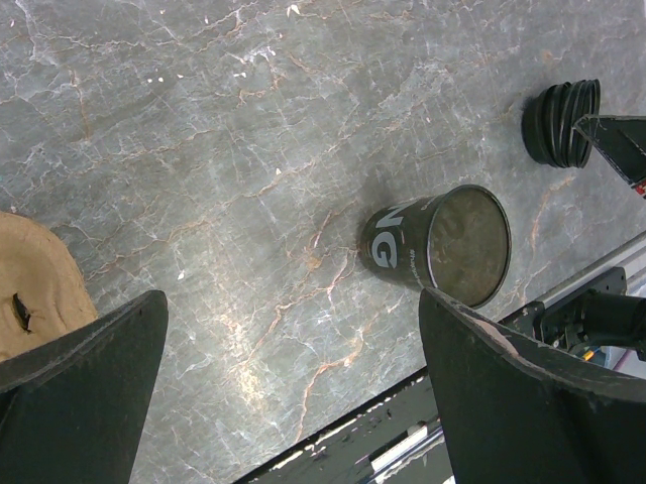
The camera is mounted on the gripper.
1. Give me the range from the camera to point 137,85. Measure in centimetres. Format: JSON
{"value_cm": 27.6}
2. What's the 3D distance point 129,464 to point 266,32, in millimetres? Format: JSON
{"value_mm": 304}
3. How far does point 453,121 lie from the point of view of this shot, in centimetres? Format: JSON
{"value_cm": 43.5}
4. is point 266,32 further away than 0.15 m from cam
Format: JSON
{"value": true}
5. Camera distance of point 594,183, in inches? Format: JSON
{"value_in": 22.8}
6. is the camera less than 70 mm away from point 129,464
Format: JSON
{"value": false}
